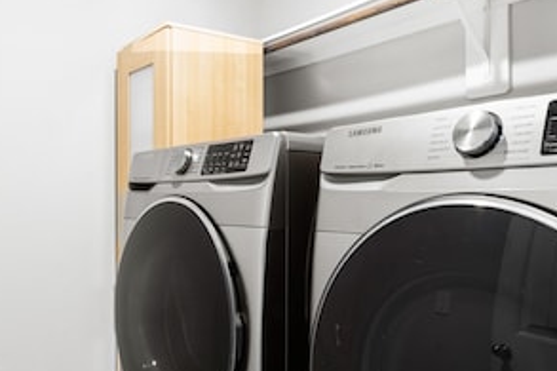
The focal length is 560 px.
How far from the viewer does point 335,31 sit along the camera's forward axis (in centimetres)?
193

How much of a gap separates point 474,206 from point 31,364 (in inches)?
69.1

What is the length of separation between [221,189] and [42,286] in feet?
3.75

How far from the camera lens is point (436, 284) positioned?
0.81m

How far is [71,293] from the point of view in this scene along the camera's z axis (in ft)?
6.73

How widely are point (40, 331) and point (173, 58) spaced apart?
1082 mm

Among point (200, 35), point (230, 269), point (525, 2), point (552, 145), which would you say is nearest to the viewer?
point (552, 145)

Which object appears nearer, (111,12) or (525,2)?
(525,2)

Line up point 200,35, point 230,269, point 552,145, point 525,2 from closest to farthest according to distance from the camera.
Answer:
point 552,145 → point 230,269 → point 525,2 → point 200,35

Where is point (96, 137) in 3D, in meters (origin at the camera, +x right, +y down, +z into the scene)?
(-0.70, -0.18, 2.14)

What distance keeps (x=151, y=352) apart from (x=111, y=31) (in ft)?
4.46

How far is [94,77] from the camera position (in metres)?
2.15

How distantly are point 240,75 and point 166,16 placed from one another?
511 mm

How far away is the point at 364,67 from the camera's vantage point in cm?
215

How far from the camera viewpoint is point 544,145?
734 mm

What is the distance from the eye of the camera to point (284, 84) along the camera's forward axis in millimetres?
2511

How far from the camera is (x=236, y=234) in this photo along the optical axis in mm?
1116

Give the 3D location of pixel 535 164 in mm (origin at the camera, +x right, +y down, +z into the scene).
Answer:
(327, -25, 735)

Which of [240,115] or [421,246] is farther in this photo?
[240,115]

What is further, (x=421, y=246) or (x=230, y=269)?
(x=230, y=269)

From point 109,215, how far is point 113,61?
0.60 meters

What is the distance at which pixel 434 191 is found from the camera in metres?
0.83

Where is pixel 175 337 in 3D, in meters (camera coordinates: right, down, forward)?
(-0.24, 0.35, 1.27)
